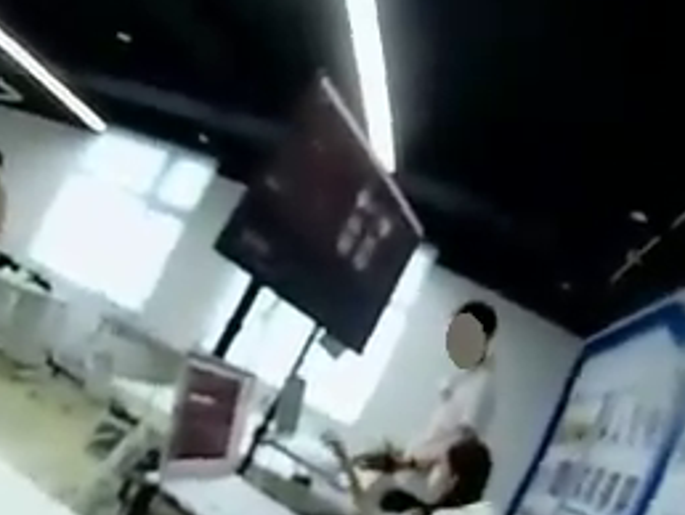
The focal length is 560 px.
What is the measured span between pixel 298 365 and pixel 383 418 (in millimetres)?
2610

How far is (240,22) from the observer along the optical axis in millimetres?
3324

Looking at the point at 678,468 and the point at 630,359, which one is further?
the point at 630,359

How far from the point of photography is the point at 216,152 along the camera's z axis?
208.36 inches

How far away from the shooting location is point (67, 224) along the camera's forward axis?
5066 millimetres

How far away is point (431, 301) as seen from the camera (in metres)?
4.76

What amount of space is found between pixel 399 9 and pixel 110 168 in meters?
3.73

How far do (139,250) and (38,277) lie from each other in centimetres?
97.6

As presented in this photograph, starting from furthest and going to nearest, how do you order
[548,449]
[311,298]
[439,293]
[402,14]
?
[439,293]
[548,449]
[402,14]
[311,298]

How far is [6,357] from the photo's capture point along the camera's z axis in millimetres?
4201

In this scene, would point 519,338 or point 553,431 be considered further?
point 519,338

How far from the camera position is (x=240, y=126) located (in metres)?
4.55

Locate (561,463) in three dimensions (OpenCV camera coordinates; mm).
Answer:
(1506, 1310, 3401)

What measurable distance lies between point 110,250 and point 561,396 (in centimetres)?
418.9

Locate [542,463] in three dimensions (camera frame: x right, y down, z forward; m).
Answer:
(1.507, 1.440, 3.752)

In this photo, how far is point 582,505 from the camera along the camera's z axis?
2.67 meters

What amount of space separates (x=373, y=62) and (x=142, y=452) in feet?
6.52

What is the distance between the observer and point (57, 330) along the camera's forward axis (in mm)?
4450

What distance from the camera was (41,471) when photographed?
2510mm

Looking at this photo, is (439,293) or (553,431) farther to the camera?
(439,293)

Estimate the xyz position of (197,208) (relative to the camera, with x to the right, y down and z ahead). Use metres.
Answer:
(-1.329, -0.475, 5.127)

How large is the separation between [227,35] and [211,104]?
1.05 meters

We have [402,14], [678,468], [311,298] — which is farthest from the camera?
[402,14]
